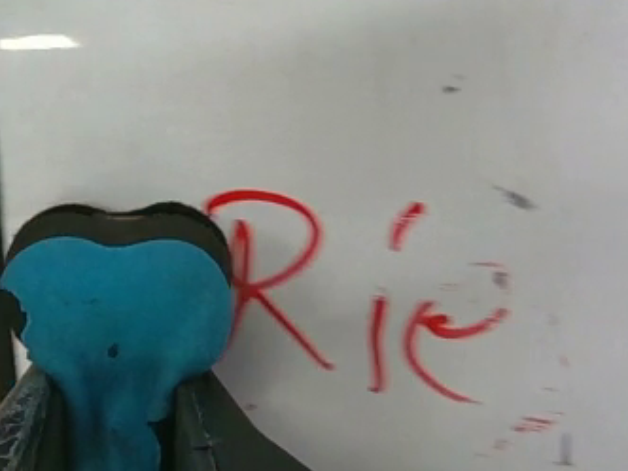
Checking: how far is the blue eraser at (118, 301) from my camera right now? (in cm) 11.9
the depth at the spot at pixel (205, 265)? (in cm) 12.1
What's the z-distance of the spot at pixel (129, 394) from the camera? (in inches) 4.8
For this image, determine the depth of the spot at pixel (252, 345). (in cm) 14.2
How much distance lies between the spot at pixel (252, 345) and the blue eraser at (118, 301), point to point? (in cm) 3.1
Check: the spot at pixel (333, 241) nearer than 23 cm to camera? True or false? true
